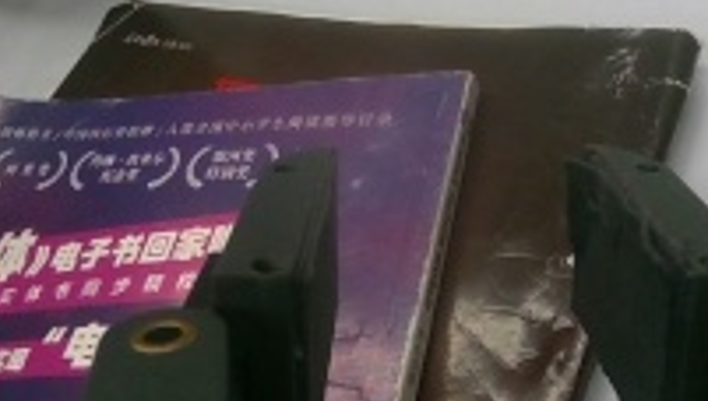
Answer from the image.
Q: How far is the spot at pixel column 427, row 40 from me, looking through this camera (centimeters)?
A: 21.6 centimeters
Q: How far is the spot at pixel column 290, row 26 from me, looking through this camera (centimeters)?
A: 24.4 centimeters
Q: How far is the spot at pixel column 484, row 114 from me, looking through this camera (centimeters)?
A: 19.4 centimeters
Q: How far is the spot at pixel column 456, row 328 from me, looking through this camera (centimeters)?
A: 16.5 centimeters
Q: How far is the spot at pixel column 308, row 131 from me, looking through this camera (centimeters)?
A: 20.2 centimeters
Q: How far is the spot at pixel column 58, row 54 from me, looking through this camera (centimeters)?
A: 29.8 centimeters
